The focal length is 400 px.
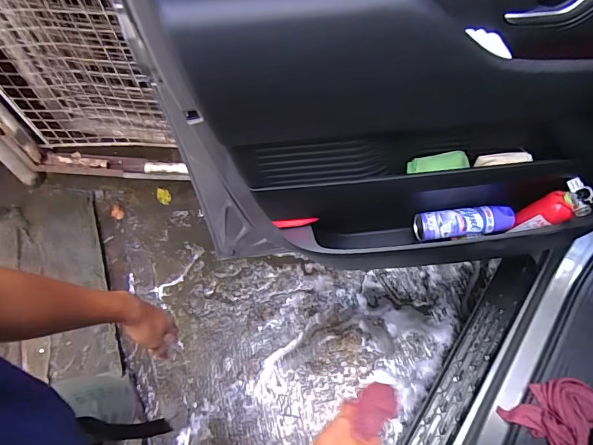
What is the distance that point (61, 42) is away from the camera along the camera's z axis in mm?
1318

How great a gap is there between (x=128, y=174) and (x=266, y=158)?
1.119 meters

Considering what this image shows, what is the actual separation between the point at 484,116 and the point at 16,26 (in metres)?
1.419

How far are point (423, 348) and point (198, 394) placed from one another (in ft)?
2.492

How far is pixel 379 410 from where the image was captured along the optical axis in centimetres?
59.2

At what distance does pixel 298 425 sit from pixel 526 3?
3.954 feet

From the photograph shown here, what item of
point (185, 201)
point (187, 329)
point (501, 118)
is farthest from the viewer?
point (185, 201)

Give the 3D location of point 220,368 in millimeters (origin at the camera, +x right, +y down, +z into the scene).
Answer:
(-254, 489, 1353)

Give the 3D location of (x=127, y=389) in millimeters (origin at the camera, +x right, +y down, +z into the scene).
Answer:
(-349, 343, 832)

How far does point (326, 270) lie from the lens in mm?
1475

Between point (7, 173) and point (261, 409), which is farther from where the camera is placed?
point (7, 173)

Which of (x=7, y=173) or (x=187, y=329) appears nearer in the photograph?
(x=187, y=329)

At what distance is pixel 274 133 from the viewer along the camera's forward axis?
630 mm

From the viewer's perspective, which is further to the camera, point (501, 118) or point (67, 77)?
point (67, 77)

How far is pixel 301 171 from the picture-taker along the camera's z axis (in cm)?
74.9

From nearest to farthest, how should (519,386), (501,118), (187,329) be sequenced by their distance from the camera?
(501,118), (519,386), (187,329)

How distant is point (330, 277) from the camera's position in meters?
1.460

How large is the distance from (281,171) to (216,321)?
33.43 inches

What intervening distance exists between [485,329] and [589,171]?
52.7cm

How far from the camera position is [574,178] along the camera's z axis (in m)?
0.828

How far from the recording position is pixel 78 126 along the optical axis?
5.094 ft

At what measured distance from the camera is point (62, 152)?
5.315 ft

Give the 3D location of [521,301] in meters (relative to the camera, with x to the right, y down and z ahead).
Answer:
(0.651, 0.228, 1.167)
